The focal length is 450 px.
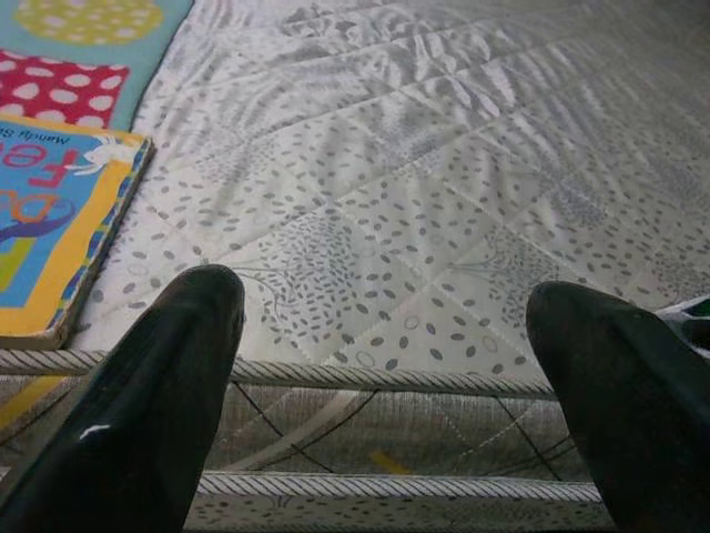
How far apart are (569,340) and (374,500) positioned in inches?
9.72

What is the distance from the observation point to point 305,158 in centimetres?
37.5

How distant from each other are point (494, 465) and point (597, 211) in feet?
0.827

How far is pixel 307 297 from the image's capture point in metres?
0.278

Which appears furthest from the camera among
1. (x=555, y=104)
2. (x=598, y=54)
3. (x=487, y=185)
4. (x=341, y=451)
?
(x=598, y=54)

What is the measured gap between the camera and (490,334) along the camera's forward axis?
28.5 cm

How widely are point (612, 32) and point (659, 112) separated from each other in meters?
0.331

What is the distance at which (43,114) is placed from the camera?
346mm

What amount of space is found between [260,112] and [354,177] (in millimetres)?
117

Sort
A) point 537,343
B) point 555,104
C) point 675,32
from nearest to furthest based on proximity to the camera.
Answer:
point 537,343
point 555,104
point 675,32

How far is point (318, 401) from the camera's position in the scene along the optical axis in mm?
242

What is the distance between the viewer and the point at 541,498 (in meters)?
0.292

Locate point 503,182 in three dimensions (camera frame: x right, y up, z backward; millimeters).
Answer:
(129, 76, -405)

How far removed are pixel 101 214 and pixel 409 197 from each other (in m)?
0.220

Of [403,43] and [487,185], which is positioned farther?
[403,43]

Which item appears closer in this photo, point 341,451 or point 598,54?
point 341,451

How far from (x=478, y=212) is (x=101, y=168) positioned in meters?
0.283

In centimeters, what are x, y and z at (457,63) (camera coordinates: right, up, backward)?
(12.5, 25.8, -57.2)

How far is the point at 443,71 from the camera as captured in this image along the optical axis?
0.547m

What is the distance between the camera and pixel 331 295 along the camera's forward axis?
282mm

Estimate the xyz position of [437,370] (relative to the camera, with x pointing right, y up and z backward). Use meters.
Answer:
(0.046, -0.060, -0.261)

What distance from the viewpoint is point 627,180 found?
0.451 metres
